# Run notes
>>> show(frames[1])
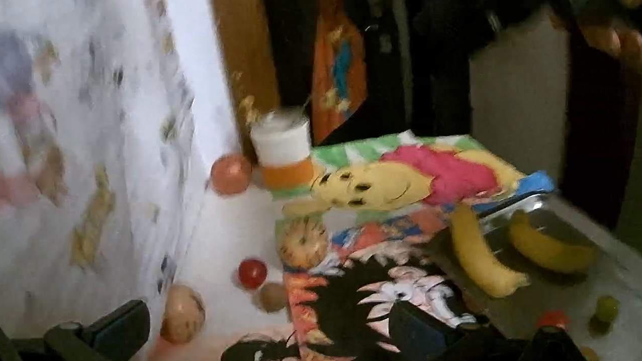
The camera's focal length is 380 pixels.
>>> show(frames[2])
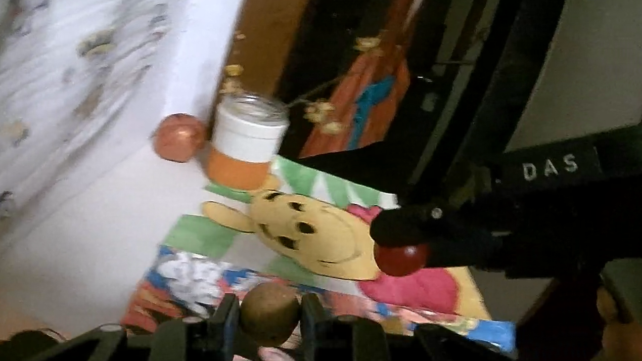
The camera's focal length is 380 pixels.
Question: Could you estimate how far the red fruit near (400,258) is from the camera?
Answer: 7.0 in

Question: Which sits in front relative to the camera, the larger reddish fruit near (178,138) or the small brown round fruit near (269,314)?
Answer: The small brown round fruit

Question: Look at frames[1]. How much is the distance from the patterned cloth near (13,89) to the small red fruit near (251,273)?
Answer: 11.1 in

